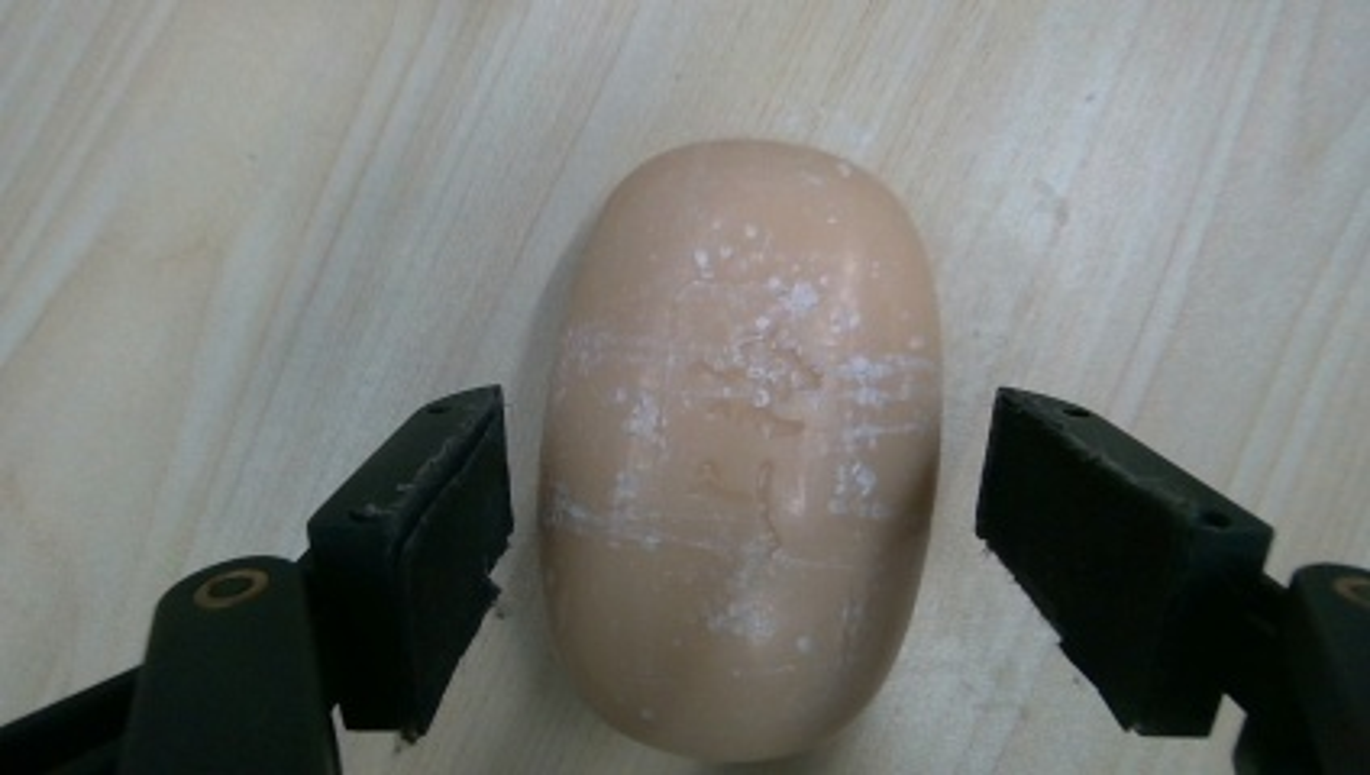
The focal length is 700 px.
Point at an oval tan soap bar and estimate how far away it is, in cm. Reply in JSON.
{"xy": [744, 411], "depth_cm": 9.5}
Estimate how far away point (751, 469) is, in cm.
9.4
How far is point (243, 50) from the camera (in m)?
0.124
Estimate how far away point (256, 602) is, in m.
0.062
